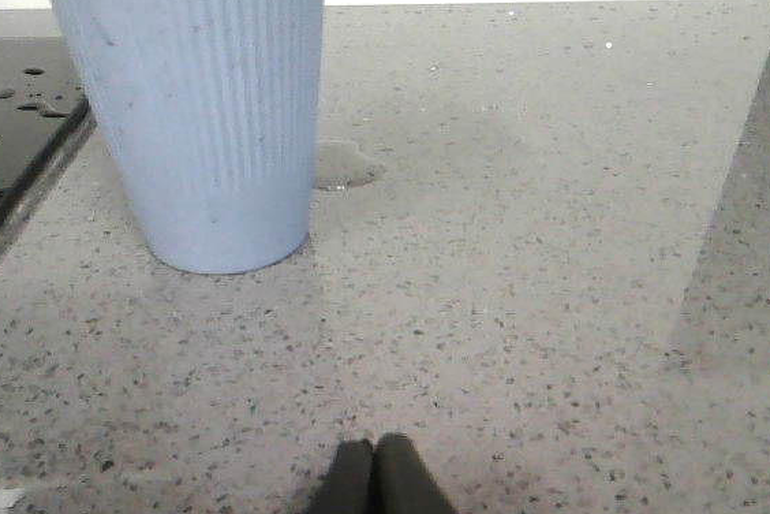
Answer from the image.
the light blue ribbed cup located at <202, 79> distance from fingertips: 11.7 cm.
